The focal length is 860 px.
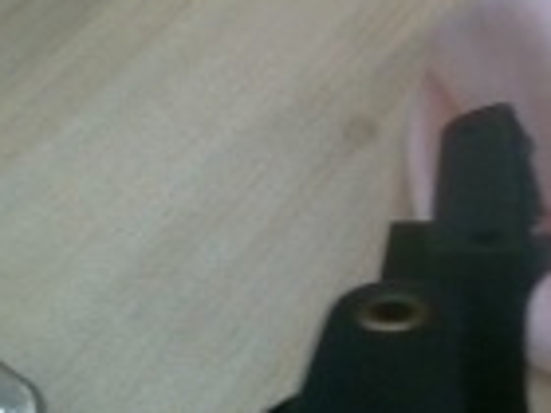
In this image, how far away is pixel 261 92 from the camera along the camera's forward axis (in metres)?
0.151

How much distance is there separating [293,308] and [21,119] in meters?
0.052

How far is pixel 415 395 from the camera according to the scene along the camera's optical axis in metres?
0.058

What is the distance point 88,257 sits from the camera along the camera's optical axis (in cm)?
13.6

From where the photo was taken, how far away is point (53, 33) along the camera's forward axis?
0.152 meters

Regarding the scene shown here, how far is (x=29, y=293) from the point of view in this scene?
13.3cm

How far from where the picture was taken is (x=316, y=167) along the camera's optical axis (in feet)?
0.478

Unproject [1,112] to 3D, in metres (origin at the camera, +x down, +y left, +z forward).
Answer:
(-0.015, 0.041, 0.145)

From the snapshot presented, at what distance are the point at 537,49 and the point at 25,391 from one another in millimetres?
80

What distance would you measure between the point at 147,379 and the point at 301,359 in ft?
0.070

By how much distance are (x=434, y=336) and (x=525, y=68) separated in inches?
1.97

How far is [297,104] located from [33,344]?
55 millimetres

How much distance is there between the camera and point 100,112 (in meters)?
0.147

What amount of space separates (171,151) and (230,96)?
1.4cm

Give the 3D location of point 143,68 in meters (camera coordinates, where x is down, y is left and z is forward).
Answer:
(-0.023, 0.021, 0.151)

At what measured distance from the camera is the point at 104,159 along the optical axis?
143mm

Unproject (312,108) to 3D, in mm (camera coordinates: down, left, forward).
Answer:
(-17, -7, 151)

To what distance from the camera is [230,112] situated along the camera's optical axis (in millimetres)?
149
